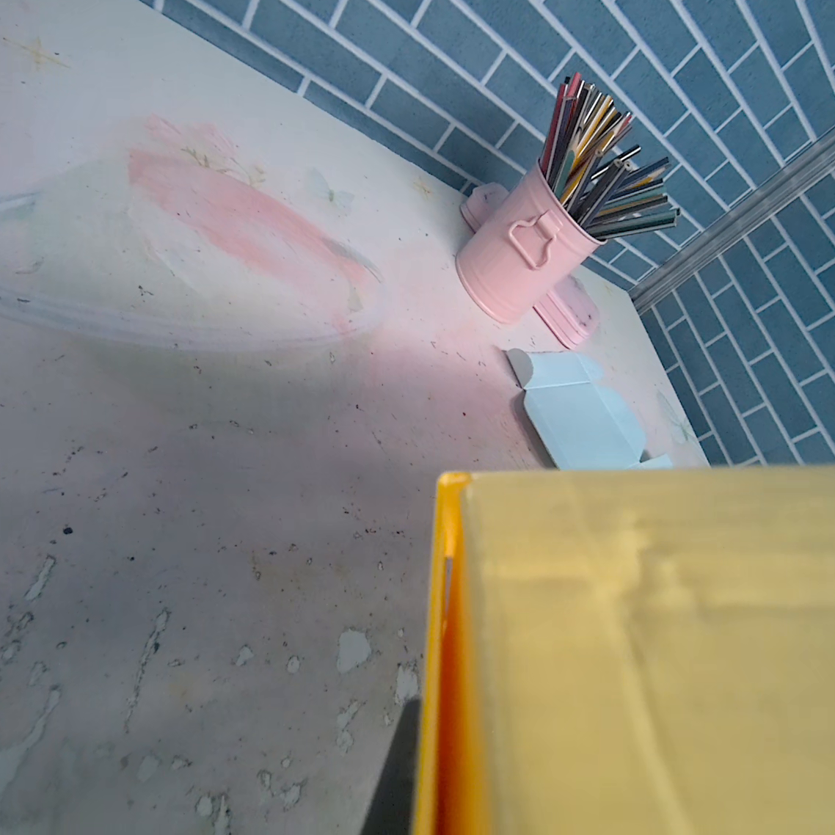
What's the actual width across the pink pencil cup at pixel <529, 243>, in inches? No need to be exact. 4 inches
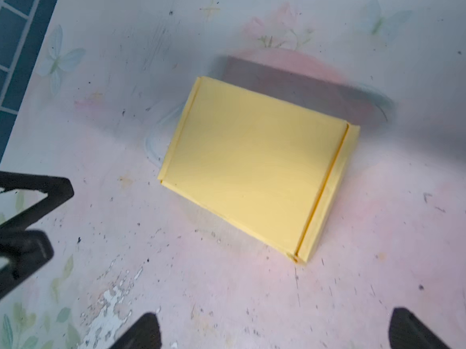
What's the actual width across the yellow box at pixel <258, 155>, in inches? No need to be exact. 4 inches
